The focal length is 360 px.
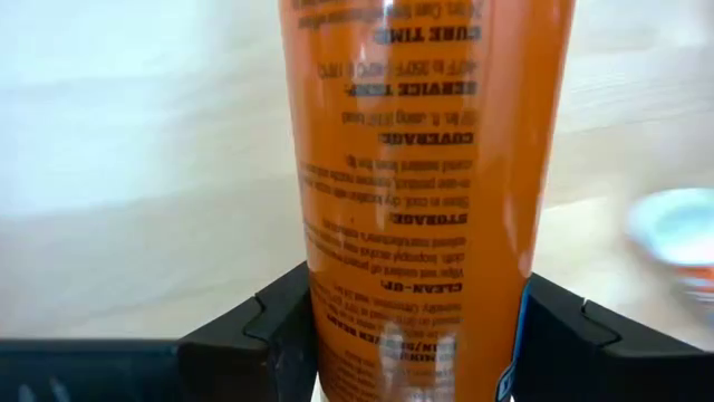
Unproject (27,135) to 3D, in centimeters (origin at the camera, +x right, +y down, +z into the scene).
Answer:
(-13.0, -2.7, 14.0)

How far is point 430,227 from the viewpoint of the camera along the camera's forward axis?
58mm

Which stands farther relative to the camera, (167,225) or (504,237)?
(167,225)

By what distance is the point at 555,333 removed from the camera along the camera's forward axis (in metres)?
0.06

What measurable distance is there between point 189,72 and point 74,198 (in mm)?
71

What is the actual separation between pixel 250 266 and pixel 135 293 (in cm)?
5.2

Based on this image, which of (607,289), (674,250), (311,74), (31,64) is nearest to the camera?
(311,74)

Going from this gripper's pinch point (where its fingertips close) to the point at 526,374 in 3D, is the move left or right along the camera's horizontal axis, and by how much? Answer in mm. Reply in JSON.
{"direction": "right", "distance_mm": 22}

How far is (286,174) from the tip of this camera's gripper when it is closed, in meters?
0.09

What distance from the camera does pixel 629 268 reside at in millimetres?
290

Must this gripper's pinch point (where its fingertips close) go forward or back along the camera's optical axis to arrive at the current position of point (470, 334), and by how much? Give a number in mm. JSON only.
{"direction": "back", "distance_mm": 45}

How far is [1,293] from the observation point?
5.79 inches

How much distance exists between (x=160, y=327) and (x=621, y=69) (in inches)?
12.68

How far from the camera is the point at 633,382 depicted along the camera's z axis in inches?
1.78

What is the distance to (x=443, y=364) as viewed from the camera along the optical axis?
0.07 meters

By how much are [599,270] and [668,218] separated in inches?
2.32

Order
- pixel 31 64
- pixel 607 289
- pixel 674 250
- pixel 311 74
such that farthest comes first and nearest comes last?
pixel 607 289, pixel 674 250, pixel 31 64, pixel 311 74

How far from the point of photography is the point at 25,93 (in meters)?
0.14

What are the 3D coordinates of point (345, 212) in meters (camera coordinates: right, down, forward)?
(-0.003, 0.001, 0.062)

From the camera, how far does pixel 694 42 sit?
0.26m

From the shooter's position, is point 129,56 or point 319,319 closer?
point 319,319

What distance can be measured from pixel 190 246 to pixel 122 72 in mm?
80

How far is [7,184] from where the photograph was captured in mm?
140

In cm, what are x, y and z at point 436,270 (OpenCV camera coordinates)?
(1.3, 1.1, 6.0)

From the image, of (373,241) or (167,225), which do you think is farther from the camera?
(167,225)

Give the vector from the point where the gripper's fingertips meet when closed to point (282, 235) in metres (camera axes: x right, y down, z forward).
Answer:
(-0.050, -0.004, 0.077)

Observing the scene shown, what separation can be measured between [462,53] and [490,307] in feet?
0.14
